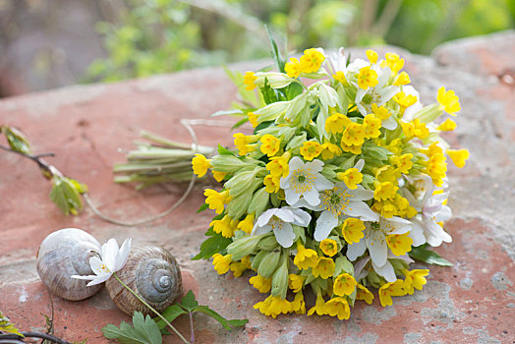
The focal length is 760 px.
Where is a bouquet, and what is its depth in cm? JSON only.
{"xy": [331, 184], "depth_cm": 37.1}
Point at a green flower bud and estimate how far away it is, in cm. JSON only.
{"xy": [280, 279], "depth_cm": 37.2}
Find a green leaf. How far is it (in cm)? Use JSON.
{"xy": [220, 317], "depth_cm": 37.4}
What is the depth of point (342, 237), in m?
0.38
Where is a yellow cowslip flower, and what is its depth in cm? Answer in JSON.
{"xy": [436, 168], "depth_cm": 38.4}
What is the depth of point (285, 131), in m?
0.37
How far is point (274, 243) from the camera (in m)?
0.38
